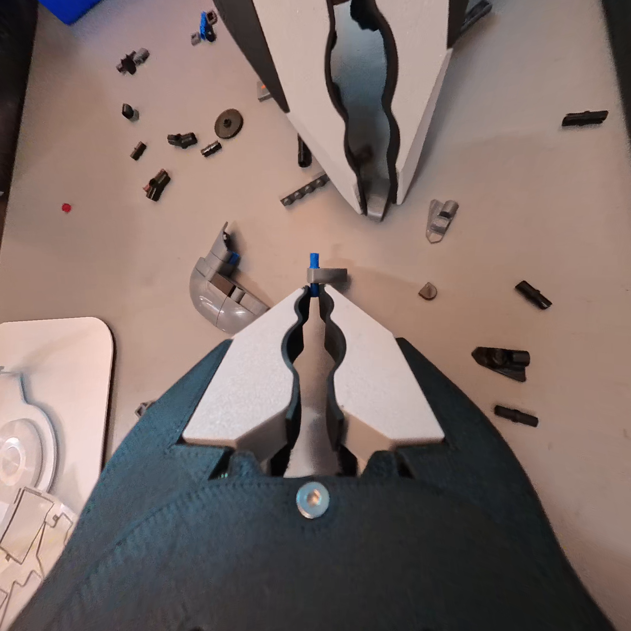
### Depth to the surface at 52,331, please.
[A] 4.4 cm
[B] 13.2 cm
[C] 7.6 cm
[D] 23.0 cm
[D] 23.0 cm

### camera to the surface at 343,206 distance pls
[A] 35.2 cm
[B] 16.8 cm
[C] 8.1 cm
[B] 16.8 cm

### I want to know how far the surface at 57,589 is from the surface at 343,206.
[A] 2.5 cm
[B] 9.3 cm
[C] 17.9 cm
[D] 4.8 cm
[C] 17.9 cm

### I want to know how far the surface at 272,438 is from the surface at 122,199.
[A] 6.0 cm
[B] 26.1 cm
[C] 12.6 cm
[B] 26.1 cm

### Does the surface at 376,176 lie farther from the camera than the surface at 57,589?
[A] Yes
[B] No
[A] Yes

### The surface at 122,199 is how far from the camera?
[A] 40.5 cm
[B] 7.5 cm
[C] 23.0 cm
[D] 13.1 cm
[C] 23.0 cm

